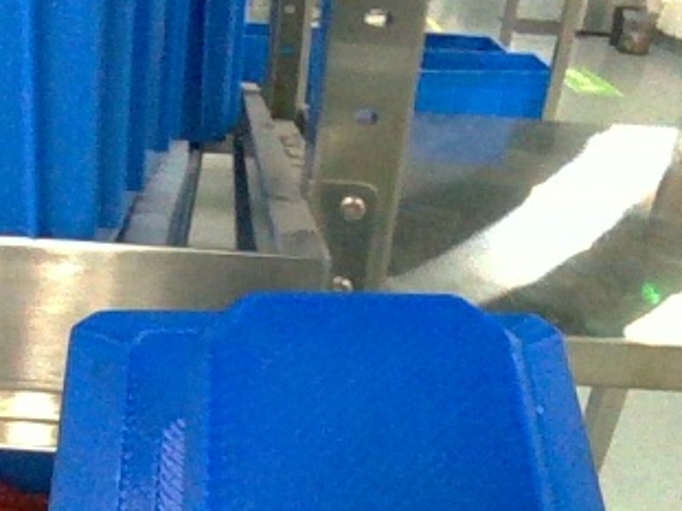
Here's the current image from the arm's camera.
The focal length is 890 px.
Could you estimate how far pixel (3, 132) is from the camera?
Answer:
Approximately 355 mm
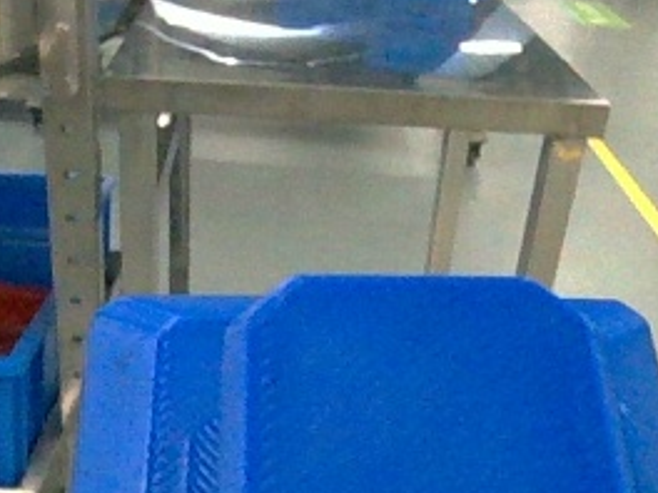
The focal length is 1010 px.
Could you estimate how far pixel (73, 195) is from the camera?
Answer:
Approximately 1072 mm
